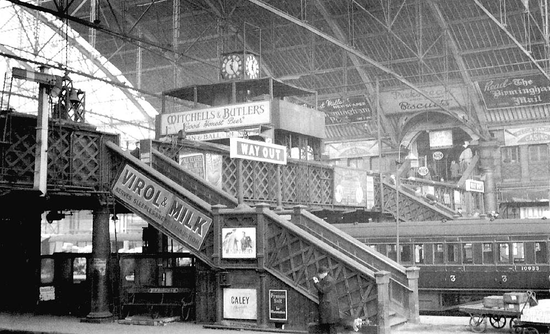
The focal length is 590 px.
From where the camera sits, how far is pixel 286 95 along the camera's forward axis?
2919 cm

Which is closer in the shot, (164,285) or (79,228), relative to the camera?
(164,285)

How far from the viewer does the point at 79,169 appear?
16.9 m

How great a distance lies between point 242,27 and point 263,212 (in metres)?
26.9

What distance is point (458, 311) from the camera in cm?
2056

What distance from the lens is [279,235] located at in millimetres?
15172

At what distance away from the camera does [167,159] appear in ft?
58.2

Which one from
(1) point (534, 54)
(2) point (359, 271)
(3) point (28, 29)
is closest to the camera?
(2) point (359, 271)

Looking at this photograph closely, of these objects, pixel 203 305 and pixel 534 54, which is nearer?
pixel 203 305

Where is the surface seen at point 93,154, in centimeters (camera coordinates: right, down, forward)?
(-535, -36, 1727)

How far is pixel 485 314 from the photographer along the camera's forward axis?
14.2 meters

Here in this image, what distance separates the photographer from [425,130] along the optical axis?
145ft

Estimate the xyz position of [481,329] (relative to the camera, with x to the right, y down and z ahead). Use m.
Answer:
(5.01, 3.95, 14.19)

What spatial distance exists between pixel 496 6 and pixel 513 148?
35.0 ft

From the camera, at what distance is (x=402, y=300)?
647 inches

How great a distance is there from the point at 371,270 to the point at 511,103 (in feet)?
95.5

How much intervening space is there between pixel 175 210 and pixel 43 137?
13.3ft

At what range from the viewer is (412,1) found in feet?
117

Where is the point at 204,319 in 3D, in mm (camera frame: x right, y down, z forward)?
(-1860, 4042, 15523)

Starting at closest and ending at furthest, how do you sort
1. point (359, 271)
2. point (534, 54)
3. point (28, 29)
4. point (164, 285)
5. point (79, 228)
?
point (359, 271) → point (164, 285) → point (534, 54) → point (28, 29) → point (79, 228)

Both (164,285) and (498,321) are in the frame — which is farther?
(164,285)

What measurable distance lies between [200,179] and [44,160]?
436cm

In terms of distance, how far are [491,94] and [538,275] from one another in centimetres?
2373
